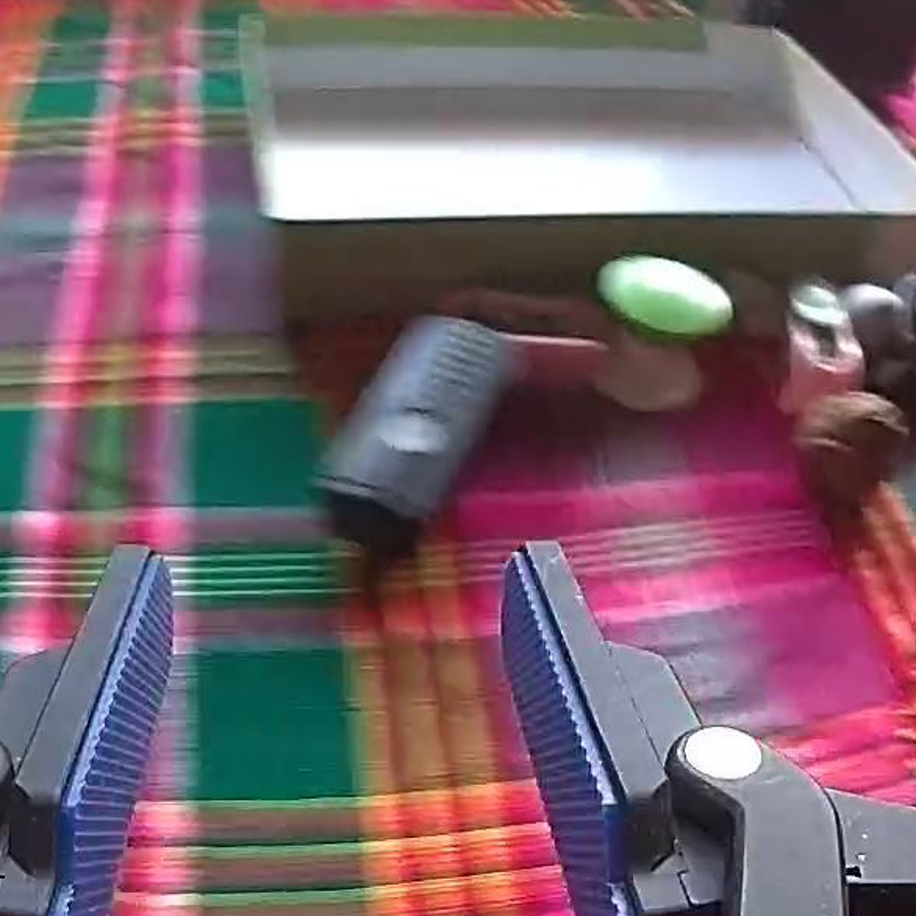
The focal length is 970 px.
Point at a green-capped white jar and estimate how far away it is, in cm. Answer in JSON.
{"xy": [661, 333], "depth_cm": 24.6}
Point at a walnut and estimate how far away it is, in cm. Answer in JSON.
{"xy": [852, 440], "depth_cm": 22.4}
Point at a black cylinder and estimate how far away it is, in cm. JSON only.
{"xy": [416, 427], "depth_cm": 22.6}
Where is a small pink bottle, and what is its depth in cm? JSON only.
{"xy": [822, 346], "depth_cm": 26.1}
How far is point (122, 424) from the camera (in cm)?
25.4
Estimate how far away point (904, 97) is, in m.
0.439
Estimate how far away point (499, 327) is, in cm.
26.6
